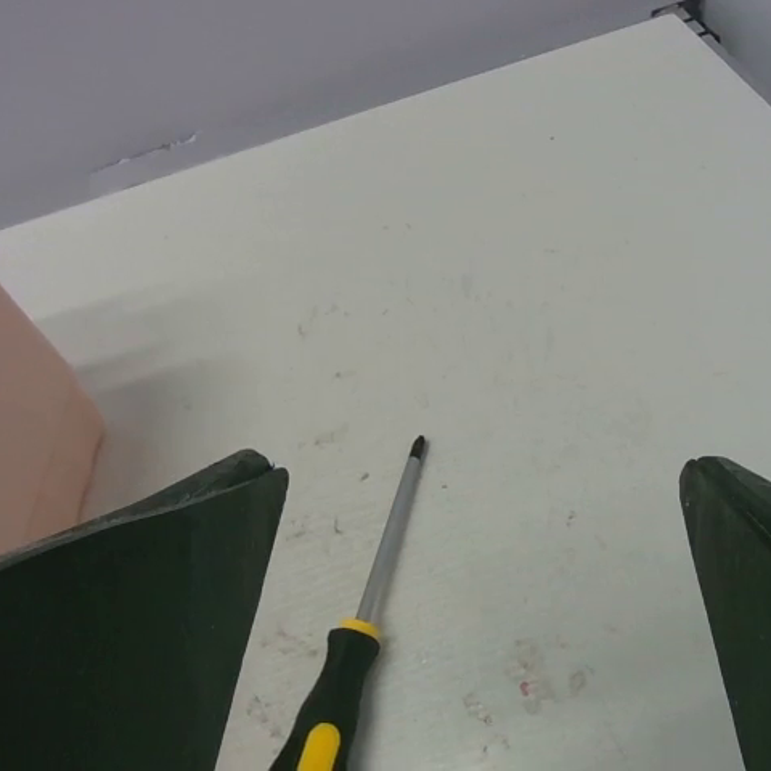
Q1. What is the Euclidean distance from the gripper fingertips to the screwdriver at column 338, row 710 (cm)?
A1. 15.9 cm

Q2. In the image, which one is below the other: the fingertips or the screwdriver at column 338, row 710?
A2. the screwdriver at column 338, row 710

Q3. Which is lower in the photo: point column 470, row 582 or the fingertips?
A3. point column 470, row 582

